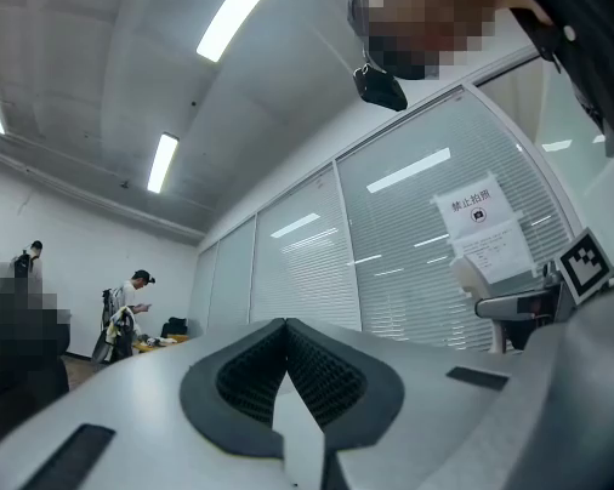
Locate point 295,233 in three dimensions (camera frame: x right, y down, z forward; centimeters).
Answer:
(-9.4, -9.5, 149.8)

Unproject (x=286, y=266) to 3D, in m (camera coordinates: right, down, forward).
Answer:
(-0.160, 0.173, 1.465)

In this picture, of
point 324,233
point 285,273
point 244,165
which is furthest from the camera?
point 244,165

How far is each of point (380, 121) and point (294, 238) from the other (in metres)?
1.121

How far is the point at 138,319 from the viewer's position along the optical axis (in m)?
2.446

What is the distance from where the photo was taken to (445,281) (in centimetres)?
72.1

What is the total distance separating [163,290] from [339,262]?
353.1 cm

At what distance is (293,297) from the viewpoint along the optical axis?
132.7 cm

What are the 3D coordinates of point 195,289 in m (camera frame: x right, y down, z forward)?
(-2.068, 0.876, 3.052)

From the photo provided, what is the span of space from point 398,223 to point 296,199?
0.941 metres

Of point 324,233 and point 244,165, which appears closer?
point 324,233

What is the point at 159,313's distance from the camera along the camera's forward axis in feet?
9.038

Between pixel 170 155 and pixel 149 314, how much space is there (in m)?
2.923

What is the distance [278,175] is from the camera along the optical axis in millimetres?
1926

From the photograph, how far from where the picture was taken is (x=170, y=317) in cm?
289.1

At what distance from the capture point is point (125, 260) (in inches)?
97.02

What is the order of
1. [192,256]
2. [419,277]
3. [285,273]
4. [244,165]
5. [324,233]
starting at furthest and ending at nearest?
1. [192,256]
2. [244,165]
3. [285,273]
4. [324,233]
5. [419,277]

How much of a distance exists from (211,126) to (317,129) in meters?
1.584

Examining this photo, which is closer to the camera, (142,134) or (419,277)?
(419,277)

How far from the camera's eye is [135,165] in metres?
2.393

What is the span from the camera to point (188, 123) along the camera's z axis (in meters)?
1.990

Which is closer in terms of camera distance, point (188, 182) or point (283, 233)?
point (283, 233)

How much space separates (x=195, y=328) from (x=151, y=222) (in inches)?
81.18
